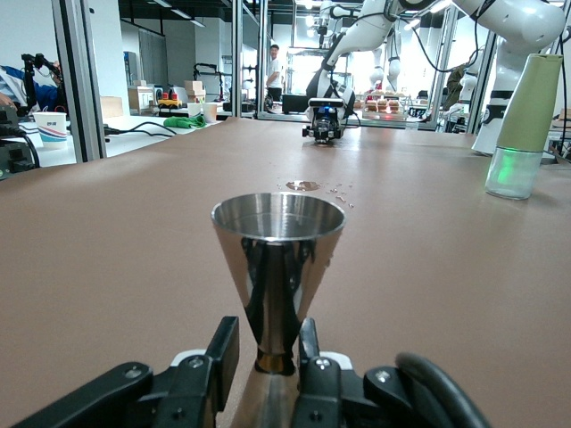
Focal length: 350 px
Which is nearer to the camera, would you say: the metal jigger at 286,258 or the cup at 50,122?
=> the metal jigger
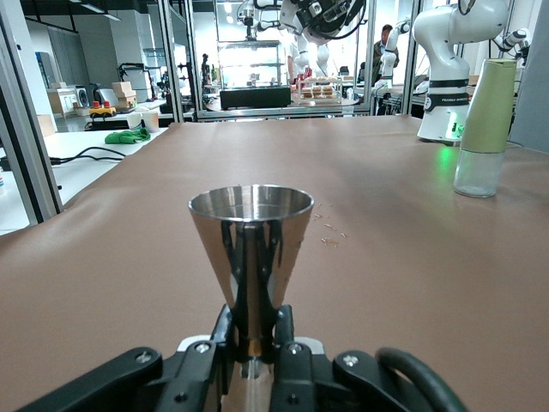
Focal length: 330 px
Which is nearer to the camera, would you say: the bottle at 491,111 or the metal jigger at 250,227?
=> the metal jigger
